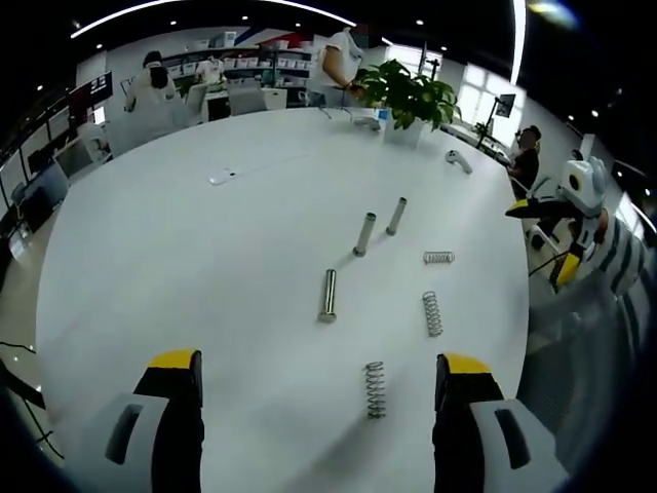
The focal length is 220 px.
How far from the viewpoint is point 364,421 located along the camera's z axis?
0.458ft

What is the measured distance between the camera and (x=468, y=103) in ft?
11.235

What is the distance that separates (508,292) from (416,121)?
66.2 centimetres

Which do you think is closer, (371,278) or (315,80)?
(371,278)

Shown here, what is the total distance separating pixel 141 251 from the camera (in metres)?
0.223

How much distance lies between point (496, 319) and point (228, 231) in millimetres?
389

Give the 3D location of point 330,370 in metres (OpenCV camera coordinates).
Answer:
(0.005, 0.099, 0.170)

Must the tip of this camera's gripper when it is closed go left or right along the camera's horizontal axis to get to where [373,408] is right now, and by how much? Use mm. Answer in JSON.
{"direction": "right", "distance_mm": 38}

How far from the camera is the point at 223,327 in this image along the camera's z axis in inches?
7.18

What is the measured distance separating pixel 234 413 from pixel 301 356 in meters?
0.079

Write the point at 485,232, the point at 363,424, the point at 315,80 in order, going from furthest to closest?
the point at 315,80 → the point at 485,232 → the point at 363,424

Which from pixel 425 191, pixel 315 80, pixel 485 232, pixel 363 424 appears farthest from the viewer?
pixel 315 80

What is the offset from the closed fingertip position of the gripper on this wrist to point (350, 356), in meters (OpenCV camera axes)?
(0.021, 0.033, 0.065)

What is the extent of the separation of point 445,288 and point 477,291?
0.064m

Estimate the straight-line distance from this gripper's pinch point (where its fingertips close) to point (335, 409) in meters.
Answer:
0.074

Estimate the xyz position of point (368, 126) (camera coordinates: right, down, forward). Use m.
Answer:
(0.192, -0.562, 0.815)

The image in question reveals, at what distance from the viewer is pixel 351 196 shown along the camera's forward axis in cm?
36.7

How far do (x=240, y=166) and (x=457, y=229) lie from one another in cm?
45.2

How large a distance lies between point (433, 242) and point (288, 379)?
0.283 m

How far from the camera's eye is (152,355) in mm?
143

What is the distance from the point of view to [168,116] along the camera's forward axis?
27.64 inches

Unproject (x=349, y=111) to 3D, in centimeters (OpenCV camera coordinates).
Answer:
(15.9, -89.4, 112.7)

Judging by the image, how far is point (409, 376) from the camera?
170mm

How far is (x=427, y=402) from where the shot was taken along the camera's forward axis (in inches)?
5.97

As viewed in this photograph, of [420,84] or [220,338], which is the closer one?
[220,338]

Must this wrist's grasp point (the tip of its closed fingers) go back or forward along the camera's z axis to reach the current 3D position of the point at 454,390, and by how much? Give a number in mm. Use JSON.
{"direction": "back", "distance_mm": 50}

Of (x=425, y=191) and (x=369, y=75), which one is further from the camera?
(x=369, y=75)
